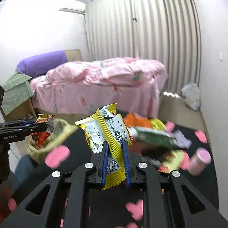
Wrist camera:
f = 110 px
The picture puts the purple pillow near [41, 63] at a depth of 156 cm.
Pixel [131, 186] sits 6 cm from the camera.
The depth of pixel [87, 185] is 6 cm.
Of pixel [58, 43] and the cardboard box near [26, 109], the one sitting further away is pixel [58, 43].
